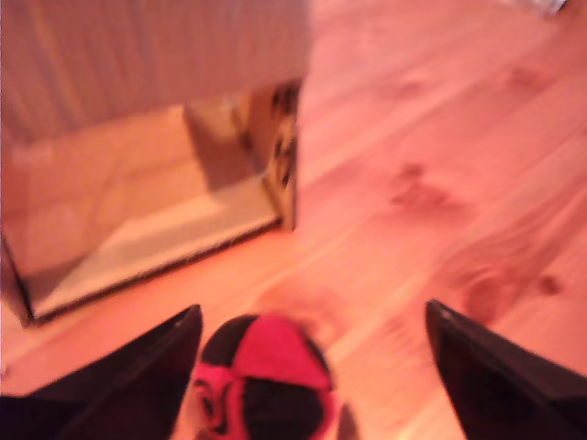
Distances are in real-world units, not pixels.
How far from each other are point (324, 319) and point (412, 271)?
0.055 metres

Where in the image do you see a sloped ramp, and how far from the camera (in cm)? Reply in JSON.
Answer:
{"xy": [138, 197], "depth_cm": 22.7}

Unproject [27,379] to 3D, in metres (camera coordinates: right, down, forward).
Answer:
(-0.115, 0.067, 0.177)

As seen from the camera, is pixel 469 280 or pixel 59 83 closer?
pixel 59 83

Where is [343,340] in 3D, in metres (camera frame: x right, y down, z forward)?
(0.022, 0.054, 0.192)

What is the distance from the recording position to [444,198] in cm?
24.7

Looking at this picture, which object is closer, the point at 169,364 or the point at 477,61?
the point at 169,364

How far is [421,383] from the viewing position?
0.594 feet

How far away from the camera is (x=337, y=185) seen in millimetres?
251

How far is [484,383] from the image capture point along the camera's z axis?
3.64 inches

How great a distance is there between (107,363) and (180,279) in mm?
120

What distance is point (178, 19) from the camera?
127mm

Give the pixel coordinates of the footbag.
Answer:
(264, 374)

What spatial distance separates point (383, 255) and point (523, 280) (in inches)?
2.82

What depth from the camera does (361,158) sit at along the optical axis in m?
0.266

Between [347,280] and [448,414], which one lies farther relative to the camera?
[347,280]

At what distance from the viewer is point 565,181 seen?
259 mm

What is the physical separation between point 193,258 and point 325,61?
202 millimetres

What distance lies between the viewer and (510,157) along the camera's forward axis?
27.0cm
